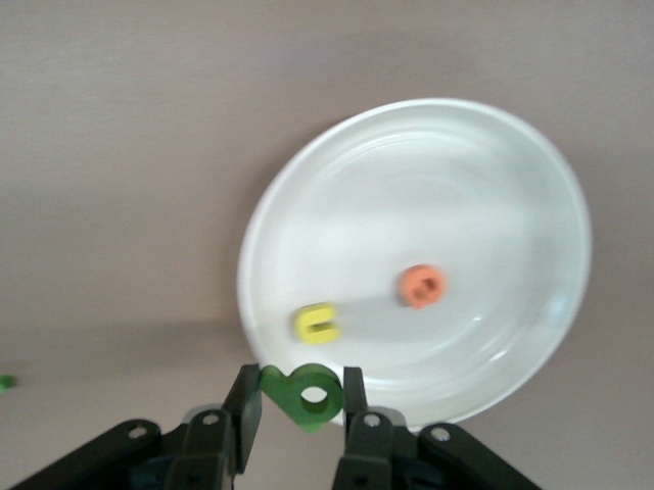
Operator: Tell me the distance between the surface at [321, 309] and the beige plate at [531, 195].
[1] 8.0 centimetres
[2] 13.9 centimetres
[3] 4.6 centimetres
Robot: 2
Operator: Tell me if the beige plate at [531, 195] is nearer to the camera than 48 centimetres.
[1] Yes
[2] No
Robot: 1
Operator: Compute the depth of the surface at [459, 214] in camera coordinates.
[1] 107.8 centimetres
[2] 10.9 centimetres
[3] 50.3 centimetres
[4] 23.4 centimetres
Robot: 4
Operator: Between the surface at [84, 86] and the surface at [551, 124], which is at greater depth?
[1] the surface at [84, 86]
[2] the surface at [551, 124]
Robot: 2
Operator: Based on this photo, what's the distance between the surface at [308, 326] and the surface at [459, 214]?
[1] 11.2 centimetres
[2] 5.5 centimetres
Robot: 1
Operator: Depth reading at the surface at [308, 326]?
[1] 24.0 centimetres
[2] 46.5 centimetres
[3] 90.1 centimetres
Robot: 1
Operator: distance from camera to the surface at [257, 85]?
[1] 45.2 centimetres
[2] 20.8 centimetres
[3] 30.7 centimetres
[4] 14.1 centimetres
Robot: 2
